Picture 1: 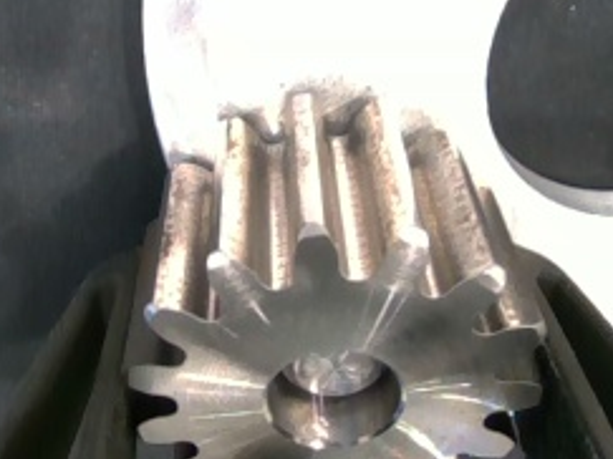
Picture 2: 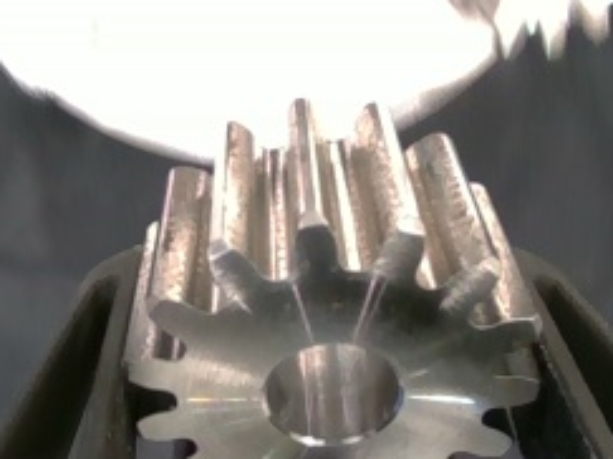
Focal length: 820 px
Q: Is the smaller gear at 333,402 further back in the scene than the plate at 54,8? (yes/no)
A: no
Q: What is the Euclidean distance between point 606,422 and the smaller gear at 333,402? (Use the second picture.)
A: 3.2 cm
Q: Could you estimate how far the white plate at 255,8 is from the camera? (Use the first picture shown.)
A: 10.1 cm
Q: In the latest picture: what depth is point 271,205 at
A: 9.6 cm
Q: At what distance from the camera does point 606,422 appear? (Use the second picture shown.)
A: 9.4 cm
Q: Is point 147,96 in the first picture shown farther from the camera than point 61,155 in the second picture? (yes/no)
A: no
